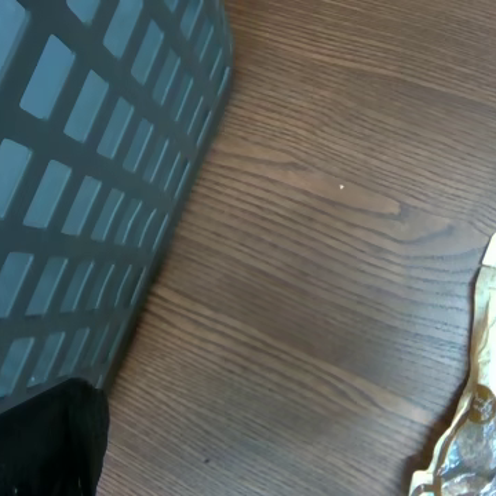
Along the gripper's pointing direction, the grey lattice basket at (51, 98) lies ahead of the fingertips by 9.1 cm.
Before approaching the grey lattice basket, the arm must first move 9.0 cm to the left and 5.1 cm up.
